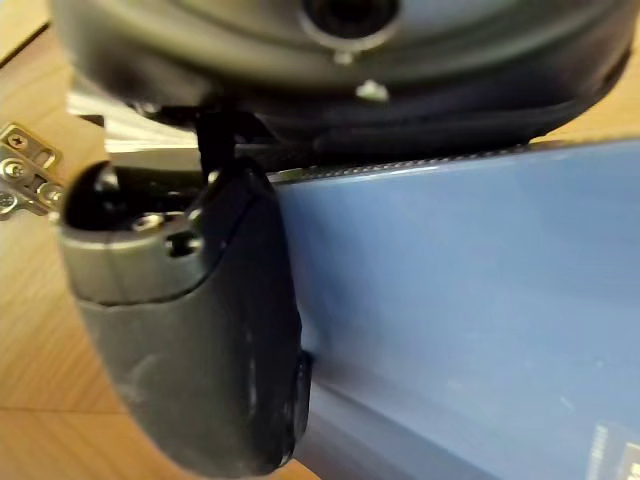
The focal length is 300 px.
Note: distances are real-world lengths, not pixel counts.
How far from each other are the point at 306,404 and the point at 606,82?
0.318 ft

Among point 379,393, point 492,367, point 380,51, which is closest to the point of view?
point 380,51

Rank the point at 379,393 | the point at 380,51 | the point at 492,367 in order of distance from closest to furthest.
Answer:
1. the point at 380,51
2. the point at 492,367
3. the point at 379,393

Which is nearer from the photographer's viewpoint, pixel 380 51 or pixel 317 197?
pixel 380 51

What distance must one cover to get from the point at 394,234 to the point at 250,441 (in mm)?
54

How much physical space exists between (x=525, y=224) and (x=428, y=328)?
2.9cm

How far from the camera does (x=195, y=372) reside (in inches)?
2.22

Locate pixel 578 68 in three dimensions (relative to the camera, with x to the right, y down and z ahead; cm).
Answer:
(3.7, -2.5, 4.3)

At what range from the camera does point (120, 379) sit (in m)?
0.058

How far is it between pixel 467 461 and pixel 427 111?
8.1 cm

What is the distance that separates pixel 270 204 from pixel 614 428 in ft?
0.251

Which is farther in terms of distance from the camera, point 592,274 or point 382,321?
point 382,321

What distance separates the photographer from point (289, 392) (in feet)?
0.252

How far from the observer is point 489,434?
6.8 centimetres

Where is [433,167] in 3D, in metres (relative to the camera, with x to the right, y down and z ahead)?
(0.019, -0.013, 0.053)

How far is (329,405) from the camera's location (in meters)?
0.095

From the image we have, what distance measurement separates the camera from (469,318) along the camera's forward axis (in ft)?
0.198

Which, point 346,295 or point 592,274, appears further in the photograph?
point 346,295

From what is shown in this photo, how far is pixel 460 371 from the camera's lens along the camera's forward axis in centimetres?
6.6

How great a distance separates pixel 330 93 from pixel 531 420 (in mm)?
73

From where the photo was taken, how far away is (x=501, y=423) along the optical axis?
6.6 centimetres

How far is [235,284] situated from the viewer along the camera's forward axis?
0.184 feet

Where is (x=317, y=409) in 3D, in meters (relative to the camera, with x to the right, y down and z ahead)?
(-0.003, 0.053, 0.098)
